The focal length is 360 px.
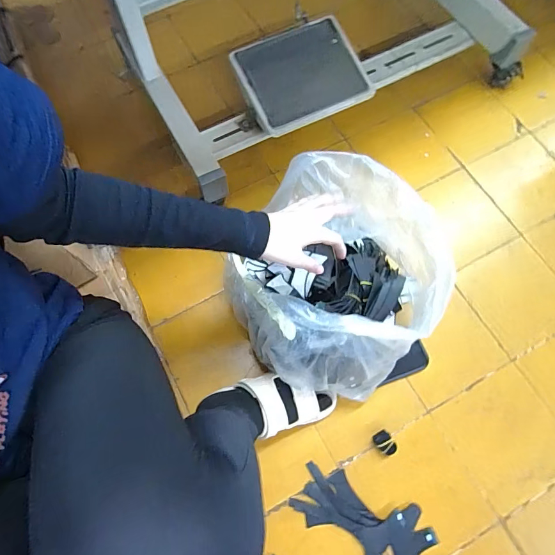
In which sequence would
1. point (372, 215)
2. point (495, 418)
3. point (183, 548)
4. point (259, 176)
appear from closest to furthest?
1. point (183, 548)
2. point (372, 215)
3. point (495, 418)
4. point (259, 176)

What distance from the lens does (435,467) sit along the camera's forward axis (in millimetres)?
649

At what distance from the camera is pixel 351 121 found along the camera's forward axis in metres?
0.87

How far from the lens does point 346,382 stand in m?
0.59

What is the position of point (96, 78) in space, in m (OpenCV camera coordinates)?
(-0.465, -0.507, 0.914)

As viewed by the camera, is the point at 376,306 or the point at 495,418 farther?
the point at 495,418

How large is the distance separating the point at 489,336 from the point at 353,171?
462 mm

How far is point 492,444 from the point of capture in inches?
26.00

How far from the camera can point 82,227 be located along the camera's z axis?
0.38 metres

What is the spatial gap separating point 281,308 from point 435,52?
0.75 m

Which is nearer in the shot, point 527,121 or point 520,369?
point 520,369

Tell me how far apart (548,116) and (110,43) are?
110.2 centimetres

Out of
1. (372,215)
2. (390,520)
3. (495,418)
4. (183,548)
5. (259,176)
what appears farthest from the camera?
(259,176)

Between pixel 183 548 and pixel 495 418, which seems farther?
pixel 495 418

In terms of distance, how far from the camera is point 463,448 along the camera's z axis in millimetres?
659

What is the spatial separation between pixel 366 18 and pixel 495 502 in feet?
3.81

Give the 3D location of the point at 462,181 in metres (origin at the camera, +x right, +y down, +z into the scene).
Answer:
(0.414, -0.214, 0.843)

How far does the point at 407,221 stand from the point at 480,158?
1.550 ft

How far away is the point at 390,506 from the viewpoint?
62.3 centimetres

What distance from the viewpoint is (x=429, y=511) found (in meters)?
0.62

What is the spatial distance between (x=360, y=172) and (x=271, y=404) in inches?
15.36

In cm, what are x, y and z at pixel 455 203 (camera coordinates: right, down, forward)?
(38.9, -16.1, 82.2)

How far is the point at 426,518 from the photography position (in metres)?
0.62
